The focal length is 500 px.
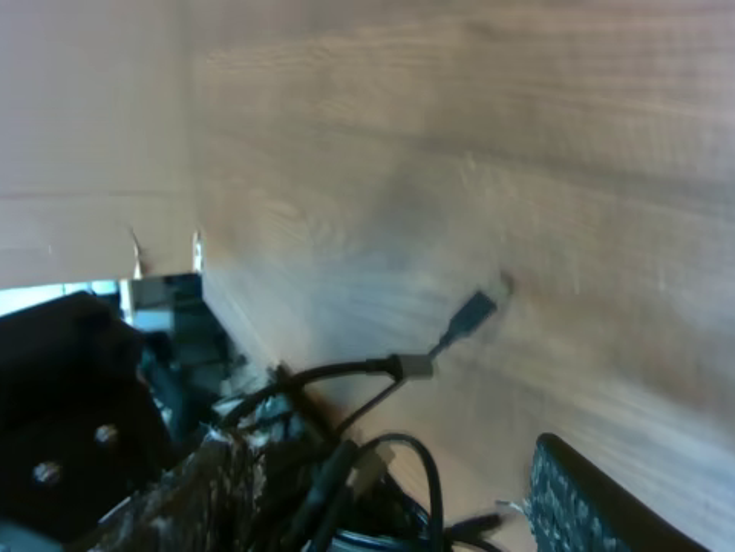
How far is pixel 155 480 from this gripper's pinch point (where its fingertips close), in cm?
11.6

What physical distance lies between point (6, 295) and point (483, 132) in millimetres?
836

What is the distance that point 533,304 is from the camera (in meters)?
0.259

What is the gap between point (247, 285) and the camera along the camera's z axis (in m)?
0.699

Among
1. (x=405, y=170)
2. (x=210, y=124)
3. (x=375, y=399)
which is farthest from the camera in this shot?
(x=210, y=124)

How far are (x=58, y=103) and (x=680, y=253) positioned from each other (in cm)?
87.3

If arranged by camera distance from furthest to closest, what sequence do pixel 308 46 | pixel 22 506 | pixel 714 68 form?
pixel 308 46, pixel 714 68, pixel 22 506

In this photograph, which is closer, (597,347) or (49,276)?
(597,347)

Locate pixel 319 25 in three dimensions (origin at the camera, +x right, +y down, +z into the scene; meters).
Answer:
(-0.041, -0.218, 0.433)

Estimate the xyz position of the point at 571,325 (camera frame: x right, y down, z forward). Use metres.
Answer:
(0.101, 0.025, 0.240)

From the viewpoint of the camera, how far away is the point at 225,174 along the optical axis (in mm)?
734

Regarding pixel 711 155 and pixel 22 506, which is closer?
pixel 22 506

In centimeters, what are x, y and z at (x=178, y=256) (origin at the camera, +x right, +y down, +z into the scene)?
(-33.9, -3.5, 91.6)

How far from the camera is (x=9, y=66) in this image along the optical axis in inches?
29.09

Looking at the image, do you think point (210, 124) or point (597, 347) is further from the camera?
point (210, 124)

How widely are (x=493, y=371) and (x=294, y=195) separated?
12.18 inches

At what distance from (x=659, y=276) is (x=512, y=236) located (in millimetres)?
83

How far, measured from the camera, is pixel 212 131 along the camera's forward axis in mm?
774

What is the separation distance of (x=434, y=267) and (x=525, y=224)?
8.5 centimetres

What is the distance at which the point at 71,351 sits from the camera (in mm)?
173

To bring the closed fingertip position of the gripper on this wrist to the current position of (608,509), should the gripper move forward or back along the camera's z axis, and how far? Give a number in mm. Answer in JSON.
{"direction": "back", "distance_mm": 32}

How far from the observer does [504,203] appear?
0.269 meters

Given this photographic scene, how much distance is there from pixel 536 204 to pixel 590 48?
2.97 inches

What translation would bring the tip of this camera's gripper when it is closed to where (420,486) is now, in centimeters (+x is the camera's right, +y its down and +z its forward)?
(3.4, 12.4, 27.7)

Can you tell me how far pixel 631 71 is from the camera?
0.199 meters

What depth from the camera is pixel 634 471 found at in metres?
0.218

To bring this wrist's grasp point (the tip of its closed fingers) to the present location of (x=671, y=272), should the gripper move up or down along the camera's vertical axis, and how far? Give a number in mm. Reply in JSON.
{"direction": "up", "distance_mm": 36}
